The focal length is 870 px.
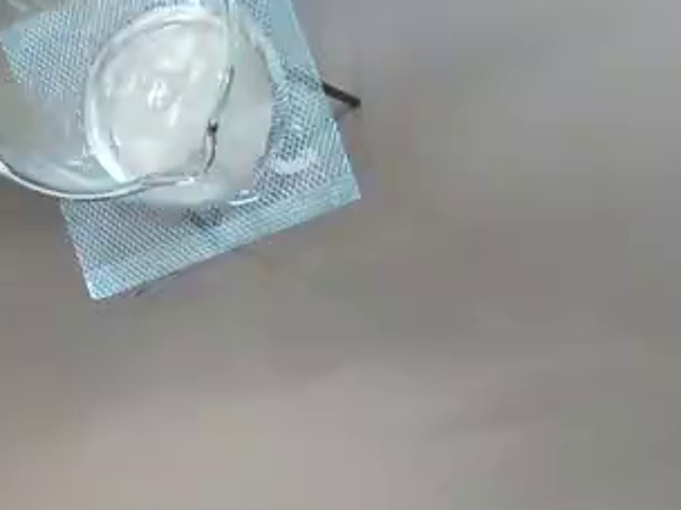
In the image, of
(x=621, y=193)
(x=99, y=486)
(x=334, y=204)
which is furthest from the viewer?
(x=99, y=486)

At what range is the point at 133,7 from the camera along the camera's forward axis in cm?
36.9

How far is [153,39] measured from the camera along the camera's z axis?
0.367m

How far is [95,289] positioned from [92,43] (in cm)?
10.5

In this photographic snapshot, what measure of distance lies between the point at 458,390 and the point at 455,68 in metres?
0.177

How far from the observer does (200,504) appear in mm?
505

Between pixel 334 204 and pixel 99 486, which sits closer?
pixel 334 204

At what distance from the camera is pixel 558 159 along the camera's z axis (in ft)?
1.584

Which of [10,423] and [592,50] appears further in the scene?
[10,423]

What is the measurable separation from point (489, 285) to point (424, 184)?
6.6cm

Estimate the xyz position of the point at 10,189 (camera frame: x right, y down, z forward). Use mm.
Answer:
(-199, -40, 514)

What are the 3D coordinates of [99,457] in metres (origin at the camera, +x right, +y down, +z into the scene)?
(-0.147, 0.123, 0.511)

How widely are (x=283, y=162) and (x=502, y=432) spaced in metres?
0.219

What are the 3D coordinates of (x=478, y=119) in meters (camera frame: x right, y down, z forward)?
(0.074, -0.072, 0.487)

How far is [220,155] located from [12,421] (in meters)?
0.258

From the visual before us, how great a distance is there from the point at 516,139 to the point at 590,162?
0.041 meters

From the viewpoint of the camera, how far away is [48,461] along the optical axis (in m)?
0.514

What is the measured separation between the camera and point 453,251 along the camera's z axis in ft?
1.604

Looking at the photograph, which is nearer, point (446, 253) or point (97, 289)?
point (97, 289)

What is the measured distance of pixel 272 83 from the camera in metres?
0.363

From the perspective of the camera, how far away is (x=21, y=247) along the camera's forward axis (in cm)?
51.4

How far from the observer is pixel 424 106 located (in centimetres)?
48.9

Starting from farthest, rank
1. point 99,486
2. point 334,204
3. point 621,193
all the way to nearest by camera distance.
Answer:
1. point 99,486
2. point 621,193
3. point 334,204
